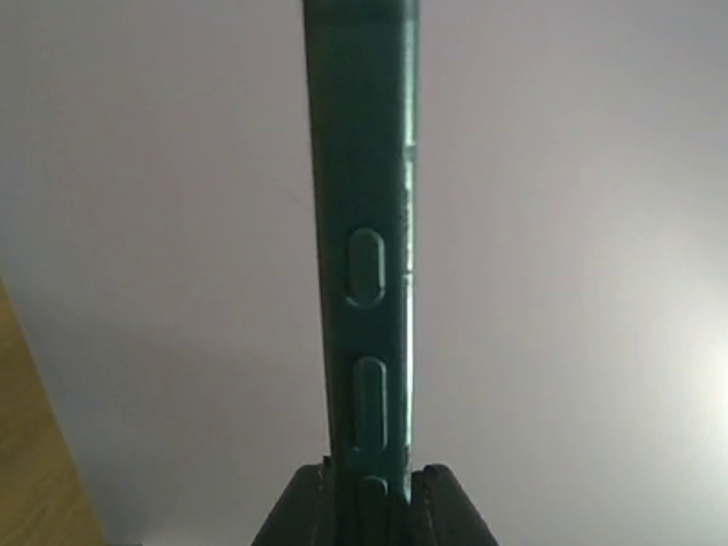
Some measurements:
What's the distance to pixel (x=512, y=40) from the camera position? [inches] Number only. 29.4
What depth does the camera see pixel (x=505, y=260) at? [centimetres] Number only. 78.4
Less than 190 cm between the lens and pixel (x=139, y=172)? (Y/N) Y.
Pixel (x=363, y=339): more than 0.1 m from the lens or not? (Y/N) N.
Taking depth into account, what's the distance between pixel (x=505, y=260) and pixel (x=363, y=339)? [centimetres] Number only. 73.7
